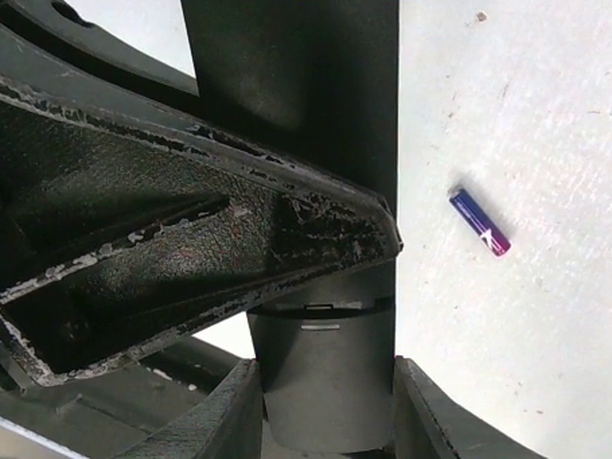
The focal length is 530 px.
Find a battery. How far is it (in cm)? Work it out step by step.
Pixel: (470, 209)
Edge pixels: (453, 190), (505, 252)
Size in pixels = √((505 − 453)² + (252 − 190)²) = 81 px
Real size ≈ 4.5 cm
Depth = focal length × real size ÷ size in pixels = 530 × 4.5 ÷ 81 = 29.4 cm
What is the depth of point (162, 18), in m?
0.288
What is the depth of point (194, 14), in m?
0.092
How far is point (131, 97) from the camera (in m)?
0.099
